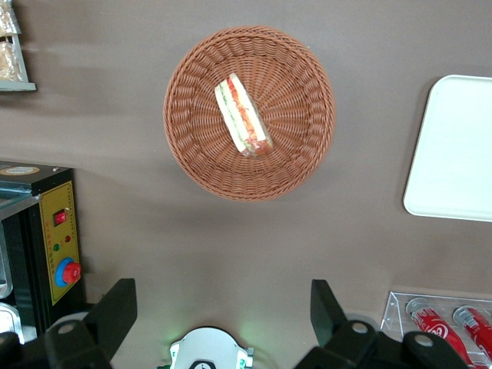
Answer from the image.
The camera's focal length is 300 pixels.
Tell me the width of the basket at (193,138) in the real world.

292 mm

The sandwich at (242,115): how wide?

52 mm

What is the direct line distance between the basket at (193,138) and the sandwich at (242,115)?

139 mm

